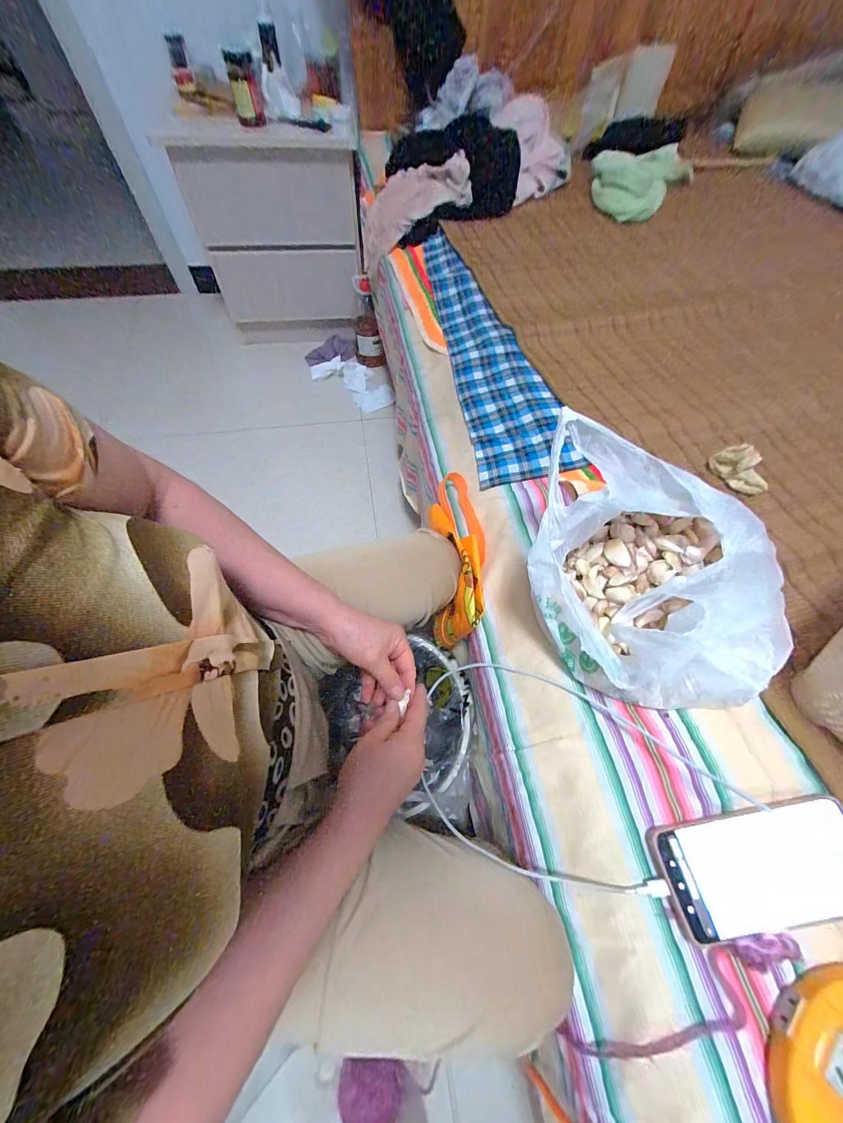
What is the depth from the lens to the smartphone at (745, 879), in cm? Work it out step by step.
Edges: (656, 865), (842, 825)
Physical size parallel to the image plane ≈ 15.7 cm
Size in pixels = √((842 − 656)² + (865 − 825)²) = 190 px
Focal length ≈ 370 px
Distance from the camera = focal length × physical size ÷ size in pixels = 370 × 15.7 ÷ 190 = 30.6 cm
